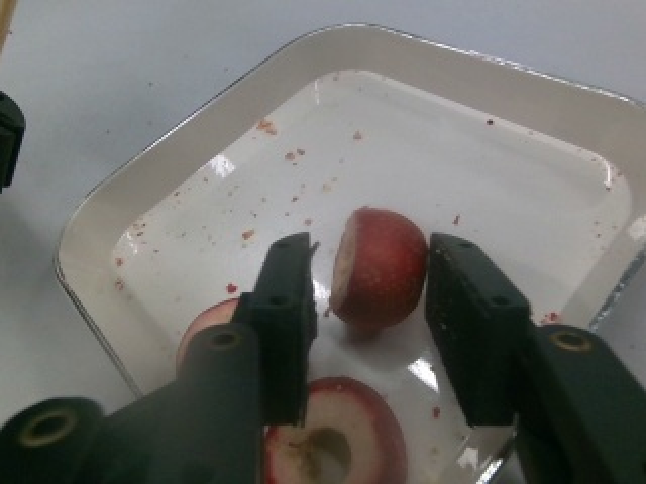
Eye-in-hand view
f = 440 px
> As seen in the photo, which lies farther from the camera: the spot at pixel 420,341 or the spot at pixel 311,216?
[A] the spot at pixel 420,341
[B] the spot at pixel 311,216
[B]
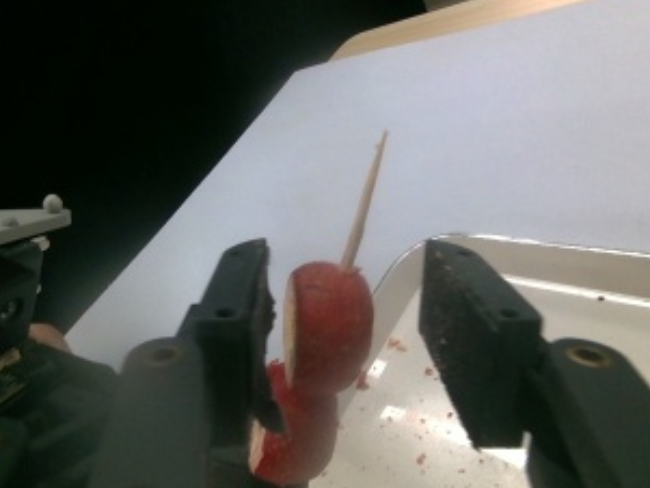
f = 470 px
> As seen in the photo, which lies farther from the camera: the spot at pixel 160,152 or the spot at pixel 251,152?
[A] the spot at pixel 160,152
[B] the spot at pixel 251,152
[A]
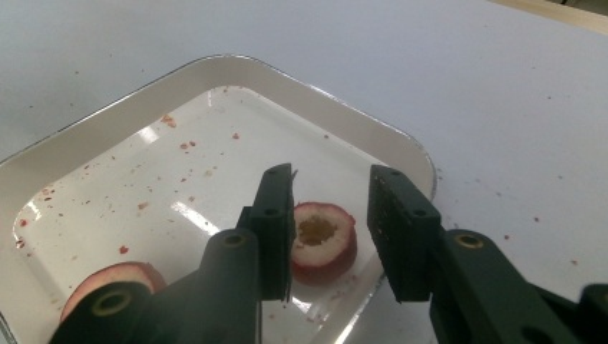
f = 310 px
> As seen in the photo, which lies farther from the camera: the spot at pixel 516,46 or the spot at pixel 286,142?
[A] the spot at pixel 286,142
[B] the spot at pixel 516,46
[B]
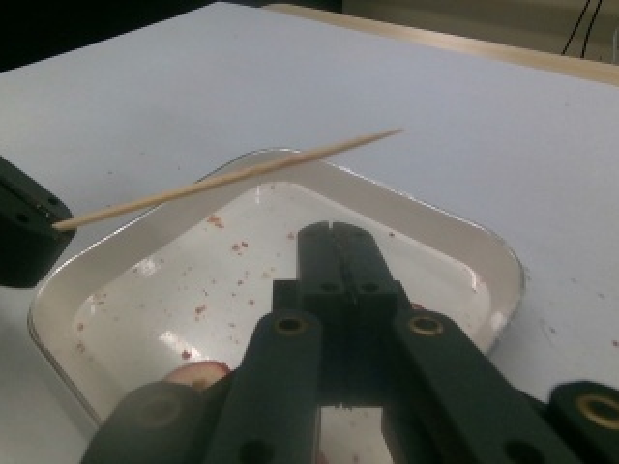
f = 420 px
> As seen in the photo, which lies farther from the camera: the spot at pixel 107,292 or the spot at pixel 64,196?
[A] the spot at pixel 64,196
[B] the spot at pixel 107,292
[A]
